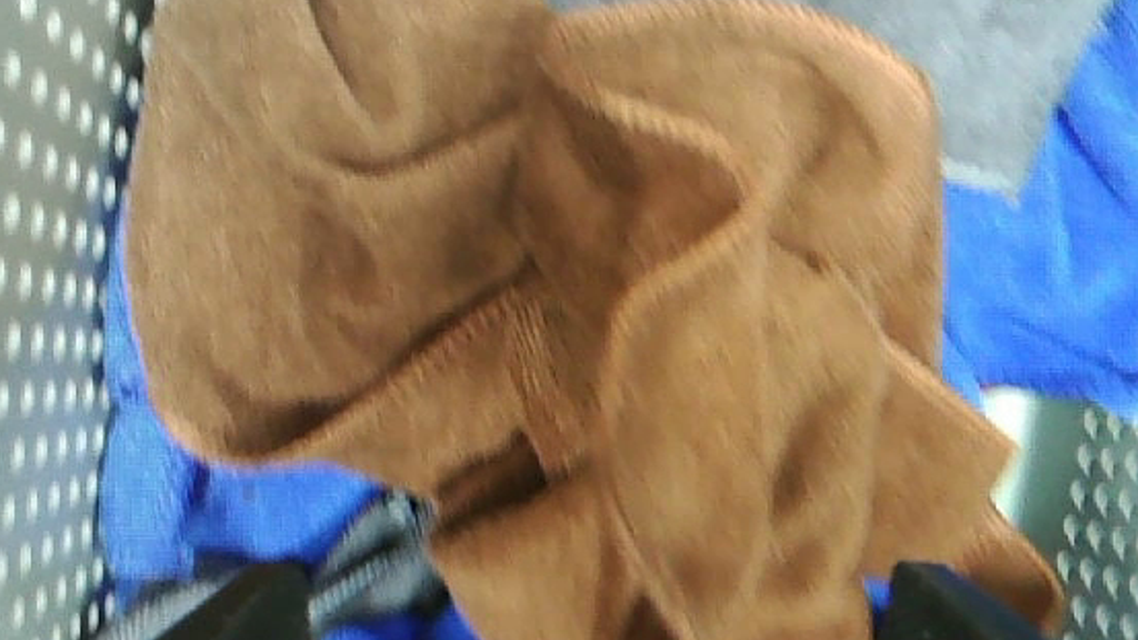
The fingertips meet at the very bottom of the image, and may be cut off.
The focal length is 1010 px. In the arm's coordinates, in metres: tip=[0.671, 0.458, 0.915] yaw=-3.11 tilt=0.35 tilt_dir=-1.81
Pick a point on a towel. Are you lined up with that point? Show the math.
Towel: at (622, 377)
Going straight down, the gripper lands at: (547, 514)
Gap right in the picture ≈ 0.007 m
Gap up in the picture ≈ 0.030 m
Picture right, in the arm's axes = (cos(yaw), sin(yaw)) = (cos(-3.11), sin(-3.11)) = (-1.000, -0.032)
Picture up, in the arm's axes = (-sin(yaw), cos(yaw)) = (0.032, -1.000)
Move = gap right × picture right + gap up × picture up = 0.007 × (-1.000, -0.032) + 0.030 × (0.032, -1.000) = (-0.006, -0.030) m
Target = tip + move = (0.671, 0.458) + (-0.006, -0.030) = (0.665, 0.428) m
Distance to move = √((-0.006)² + (-0.030)²) = 0.031 m
Lined up (within 0.02 m)? 0.031 ≥ 0.02, so no
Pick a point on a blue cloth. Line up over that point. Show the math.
Blue cloth: at (1075, 254)
Going straight down, the gripper lands at: (547, 514)
Gap right in the picture ≈ 0.142 m
Gap up in the picture ≈ 0.061 m
Picture right, in the arm's axes = (cos(yaw), sin(yaw)) = (cos(-3.11), sin(-3.11)) = (-1.000, -0.032)
Picture up, in the arm's axes = (-sin(yaw), cos(yaw)) = (0.032, -1.000)
Move = gap right × picture right + gap up × picture up = 0.142 × (-1.000, -0.032) + 0.061 × (0.032, -1.000) = (-0.140, -0.066) m
Target = tip + move = (0.671, 0.458) + (-0.140, -0.066) = (0.531, 0.392) m
Distance to move = √((-0.140)² + (-0.066)²) = 0.155 m
Lined up before moving (within 0.02 m)? 0.155 ≥ 0.02, so no
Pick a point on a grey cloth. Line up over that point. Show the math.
Grey cloth: at (910, 7)
Going straight down, the gripper lands at: (547, 514)
Gap right in the picture ≈ 0.090 m
Gap up in the picture ≈ 0.118 m
Picture right, in the arm's axes = (cos(yaw), sin(yaw)) = (cos(-3.11), sin(-3.11)) = (-1.000, -0.032)
Picture up, in the arm's axes = (-sin(yaw), cos(yaw)) = (0.032, -1.000)
Move = gap right × picture right + gap up × picture up = 0.090 × (-1.000, -0.032) + 0.118 × (0.032, -1.000) = (-0.086, -0.121) m
Target = tip + move = (0.671, 0.458) + (-0.086, -0.121) = (0.585, 0.337) m
Distance to move = √((-0.086)² + (-0.121)²) = 0.148 m
Lined up before moving (within 0.02 m)? 0.148 ≥ 0.02, so no
